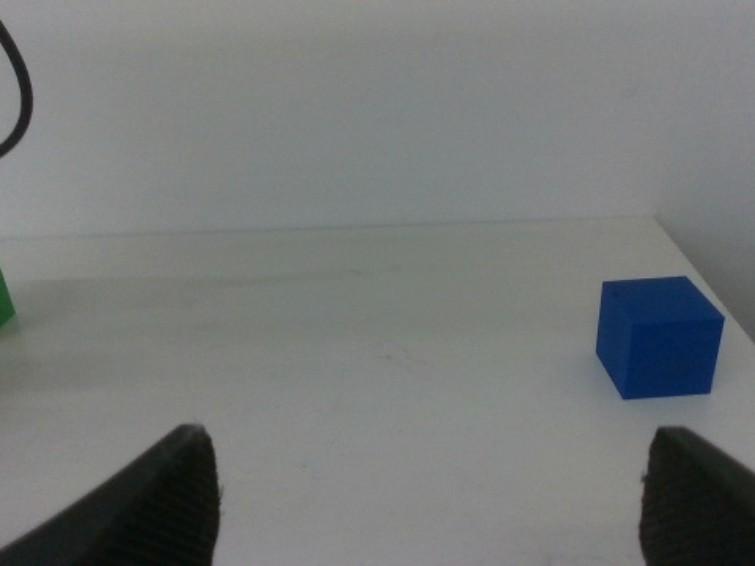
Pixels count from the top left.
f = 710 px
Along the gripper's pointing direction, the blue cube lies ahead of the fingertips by 24.9 cm.
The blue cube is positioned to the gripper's right.
